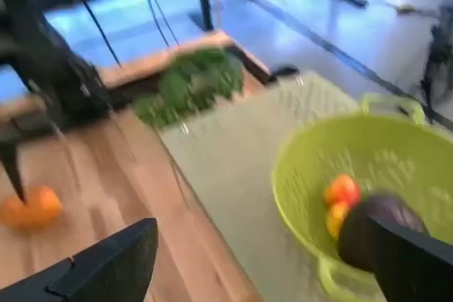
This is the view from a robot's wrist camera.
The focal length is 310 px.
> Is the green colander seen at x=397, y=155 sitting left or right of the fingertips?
right
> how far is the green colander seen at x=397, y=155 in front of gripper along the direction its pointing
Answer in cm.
16.0 cm
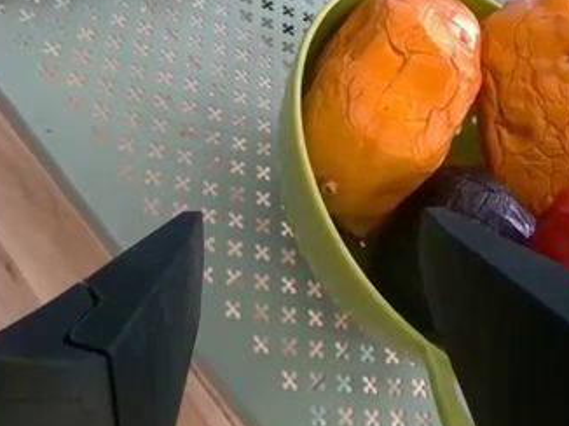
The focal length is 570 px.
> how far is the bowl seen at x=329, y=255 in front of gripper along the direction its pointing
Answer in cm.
4.3 cm
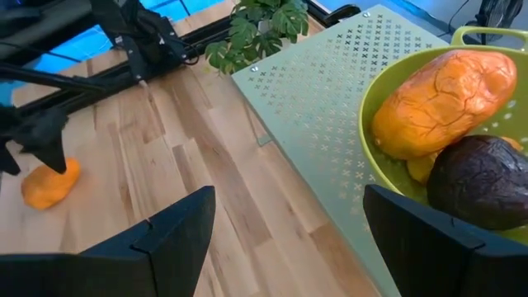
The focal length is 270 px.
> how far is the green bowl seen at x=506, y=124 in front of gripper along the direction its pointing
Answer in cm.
10.4 cm
